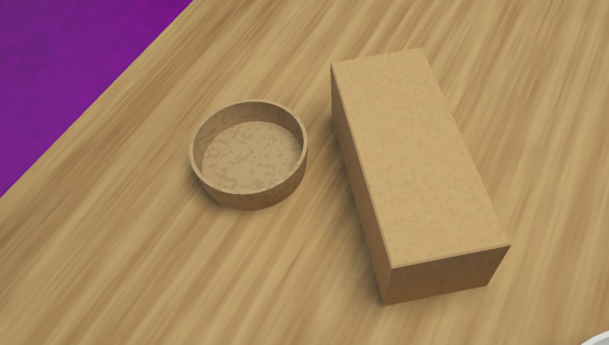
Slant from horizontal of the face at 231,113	86 degrees
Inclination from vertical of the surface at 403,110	90 degrees
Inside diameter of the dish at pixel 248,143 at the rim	5.6 cm
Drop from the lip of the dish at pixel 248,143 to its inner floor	1.5 cm
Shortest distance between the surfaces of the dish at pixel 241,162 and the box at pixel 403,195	1.8 cm
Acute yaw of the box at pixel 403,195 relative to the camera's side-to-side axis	80 degrees
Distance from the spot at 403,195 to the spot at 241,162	9.7 cm
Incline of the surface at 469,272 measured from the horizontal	90 degrees
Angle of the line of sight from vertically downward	34 degrees
